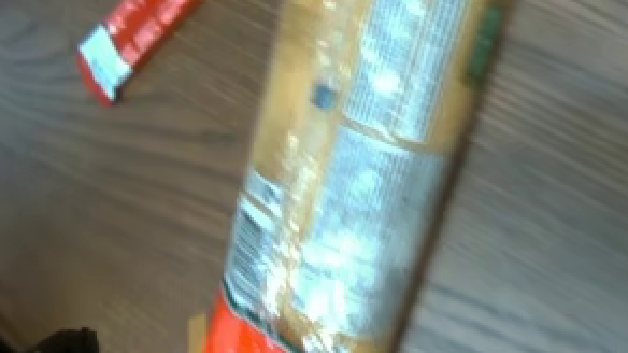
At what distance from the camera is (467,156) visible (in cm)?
26.8

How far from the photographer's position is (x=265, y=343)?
0.989 feet

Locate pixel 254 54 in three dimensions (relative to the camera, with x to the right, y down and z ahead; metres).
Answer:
(-0.026, -0.055, 0.312)

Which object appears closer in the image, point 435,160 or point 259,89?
point 435,160

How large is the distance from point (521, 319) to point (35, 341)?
12.04 inches

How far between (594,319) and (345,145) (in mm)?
113

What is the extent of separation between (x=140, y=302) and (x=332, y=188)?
0.553 ft

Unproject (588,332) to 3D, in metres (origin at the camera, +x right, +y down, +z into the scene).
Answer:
(0.103, 0.058, 0.258)

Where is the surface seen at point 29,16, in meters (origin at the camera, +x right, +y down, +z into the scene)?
(-0.155, -0.088, 0.388)

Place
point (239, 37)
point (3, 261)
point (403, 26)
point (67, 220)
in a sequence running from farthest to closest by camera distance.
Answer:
point (3, 261) → point (67, 220) → point (239, 37) → point (403, 26)

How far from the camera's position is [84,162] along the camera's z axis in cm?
38.7

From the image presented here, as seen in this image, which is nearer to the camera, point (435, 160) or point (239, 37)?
point (435, 160)

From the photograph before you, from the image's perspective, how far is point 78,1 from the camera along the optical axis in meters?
0.36

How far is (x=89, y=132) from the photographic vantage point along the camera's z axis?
1.247 ft

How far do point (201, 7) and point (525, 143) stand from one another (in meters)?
0.16

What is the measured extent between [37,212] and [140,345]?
3.91 inches

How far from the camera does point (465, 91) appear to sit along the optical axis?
0.24 meters

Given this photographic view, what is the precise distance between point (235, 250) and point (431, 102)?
115mm

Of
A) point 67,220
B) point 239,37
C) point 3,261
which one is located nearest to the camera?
point 239,37

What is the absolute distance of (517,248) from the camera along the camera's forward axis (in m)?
0.27

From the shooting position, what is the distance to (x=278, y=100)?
0.28 m

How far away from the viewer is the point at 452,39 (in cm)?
23.3

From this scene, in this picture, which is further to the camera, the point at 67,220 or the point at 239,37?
the point at 67,220
